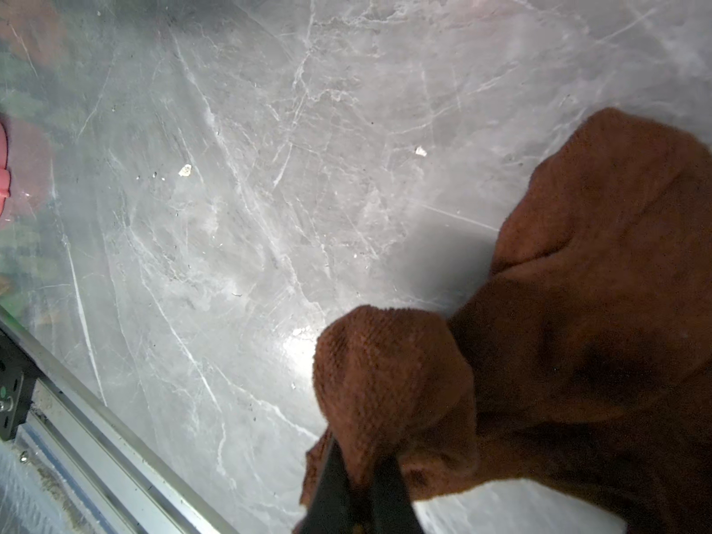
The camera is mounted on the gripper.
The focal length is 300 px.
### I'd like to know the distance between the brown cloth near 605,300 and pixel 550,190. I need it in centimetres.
4.3 cm

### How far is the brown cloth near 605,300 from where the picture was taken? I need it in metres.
0.108 m

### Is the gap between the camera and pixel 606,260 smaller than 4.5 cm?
no

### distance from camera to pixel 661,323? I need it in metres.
0.104 m

